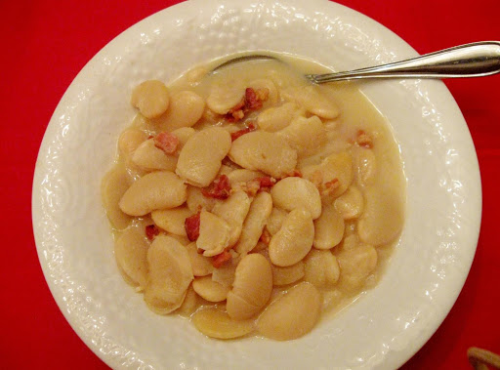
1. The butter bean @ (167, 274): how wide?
1.9 centimeters
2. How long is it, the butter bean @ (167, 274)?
3.5 centimeters
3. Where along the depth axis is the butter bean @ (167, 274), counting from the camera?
29.6 centimeters
